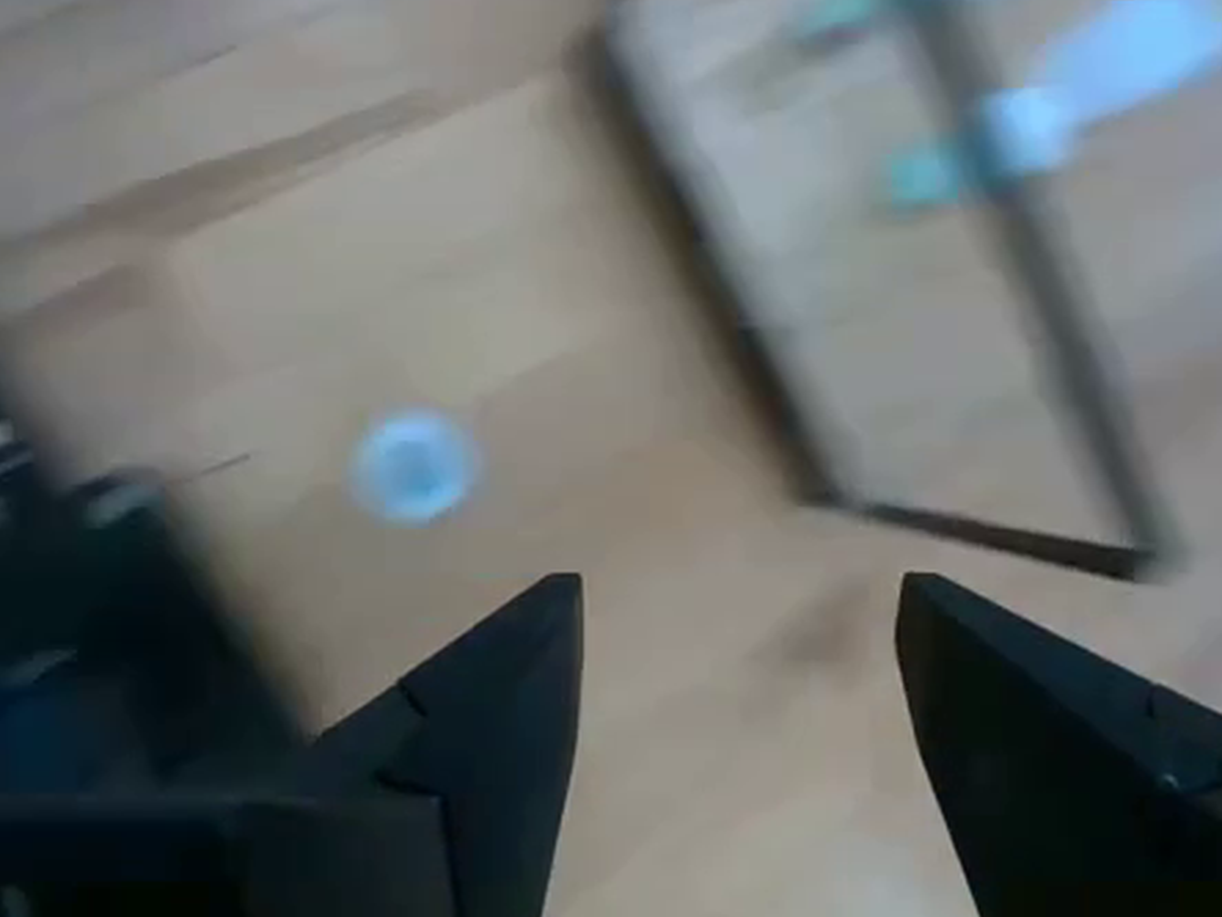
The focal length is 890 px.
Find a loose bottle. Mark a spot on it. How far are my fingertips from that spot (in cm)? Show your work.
Where the fingertips would meet: pixel (740, 615), depth ≈ 11.0 cm
Loose bottle: pixel (411, 466), depth ≈ 32.5 cm
Forward = object depth - fingertip depth = 32.5 - 11.0 = 21.5 cm
Right of the fingertips ≈ -10.0 cm
Down from the fingertips ≈ -1.6 cm
Straight-line distance = sqrt(forward^2 + right^2 + down^2) = sqrt(21.5^2 + (-10.0)^2 + (-1.6)^2) = 23.8 cm
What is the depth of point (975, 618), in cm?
8.8
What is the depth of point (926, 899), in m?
0.414
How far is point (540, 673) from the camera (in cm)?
8.1
